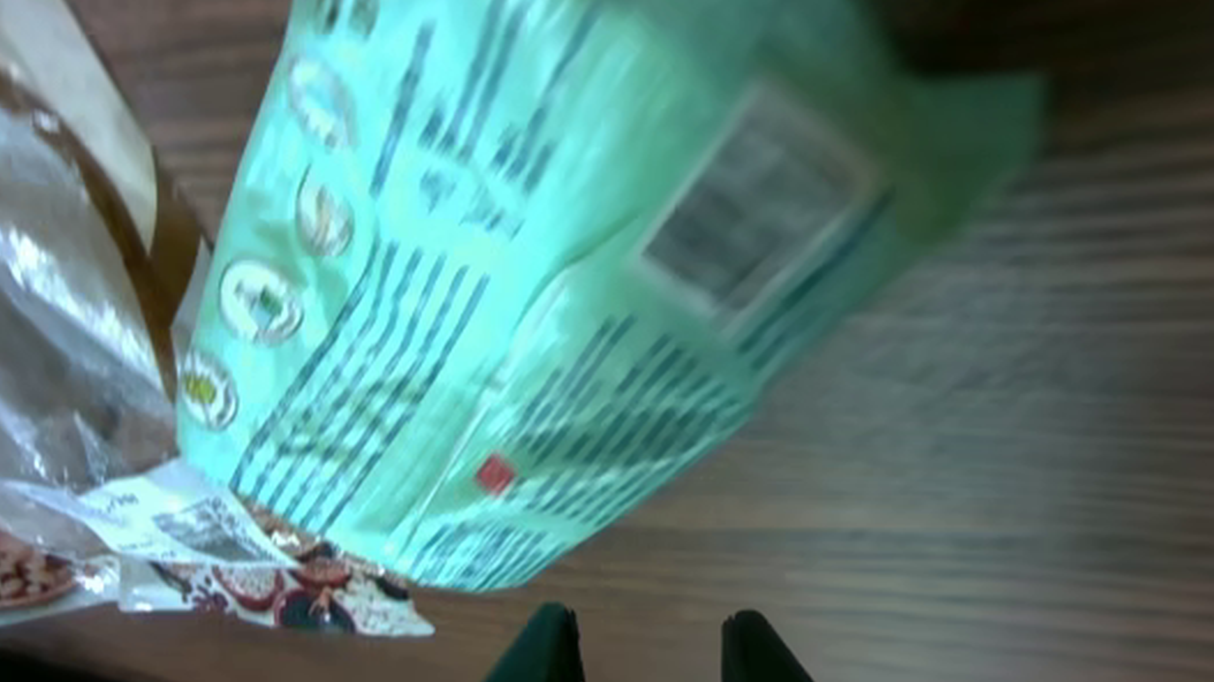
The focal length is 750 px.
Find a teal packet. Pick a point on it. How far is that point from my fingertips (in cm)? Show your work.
Where the fingertips would meet: at (666, 647), depth ≈ 9.5 cm
Teal packet: at (600, 167), depth ≈ 7.9 cm
Ahead = object depth - fingertip depth = 7.9 - 9.5 = -1.6 cm
Right of the fingertips ≈ -0.7 cm
Down from the fingertips ≈ -5.7 cm
Distance = √(ahead² + right² + down²) = √((-1.6)² + (-0.7)² + (-5.7)²) = 6.0 cm
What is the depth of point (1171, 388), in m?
0.101
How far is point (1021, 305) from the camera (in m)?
0.100
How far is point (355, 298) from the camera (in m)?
0.102
